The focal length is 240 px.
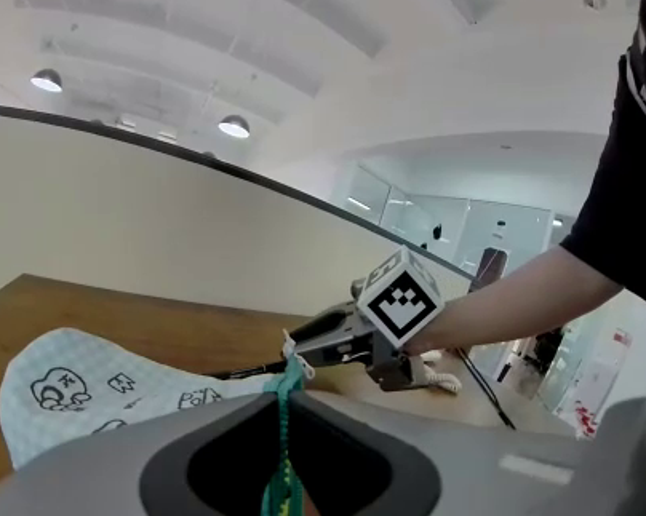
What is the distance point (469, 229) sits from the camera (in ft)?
12.01

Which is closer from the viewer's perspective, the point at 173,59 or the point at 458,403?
the point at 458,403

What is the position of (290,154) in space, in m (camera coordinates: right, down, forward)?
(-0.573, -1.953, 4.333)

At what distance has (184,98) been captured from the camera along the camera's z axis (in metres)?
3.91

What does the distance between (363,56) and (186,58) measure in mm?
2809

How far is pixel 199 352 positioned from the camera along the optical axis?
0.907 feet

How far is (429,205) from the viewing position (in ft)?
14.05

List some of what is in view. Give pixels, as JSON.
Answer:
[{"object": "pouch", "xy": [82, 381]}]

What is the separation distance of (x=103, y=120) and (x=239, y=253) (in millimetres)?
6024

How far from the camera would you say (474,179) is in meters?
3.53

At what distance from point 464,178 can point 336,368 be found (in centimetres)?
425.1

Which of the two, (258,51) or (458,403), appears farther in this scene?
(258,51)

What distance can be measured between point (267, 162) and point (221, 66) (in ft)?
6.93

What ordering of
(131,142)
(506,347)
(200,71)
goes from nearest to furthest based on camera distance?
(131,142), (506,347), (200,71)

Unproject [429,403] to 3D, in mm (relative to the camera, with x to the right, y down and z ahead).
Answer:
(179, 231, 346)

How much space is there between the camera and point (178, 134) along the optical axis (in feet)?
15.02

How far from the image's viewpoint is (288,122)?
4.53 meters

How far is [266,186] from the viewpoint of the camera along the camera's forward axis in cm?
46.4
